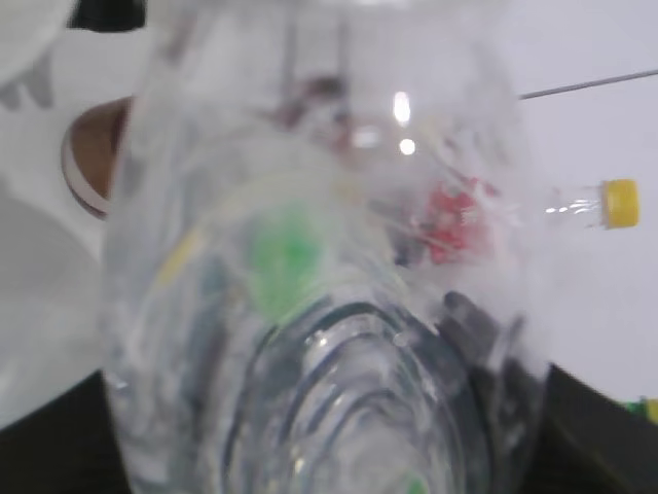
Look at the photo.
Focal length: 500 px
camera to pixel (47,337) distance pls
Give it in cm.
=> 20.3
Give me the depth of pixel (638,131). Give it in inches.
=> 16.4
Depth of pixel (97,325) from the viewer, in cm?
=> 22.3
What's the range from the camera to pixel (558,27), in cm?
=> 41.7
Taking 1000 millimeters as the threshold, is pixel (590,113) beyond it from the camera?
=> No
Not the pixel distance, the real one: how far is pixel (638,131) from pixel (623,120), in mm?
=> 16
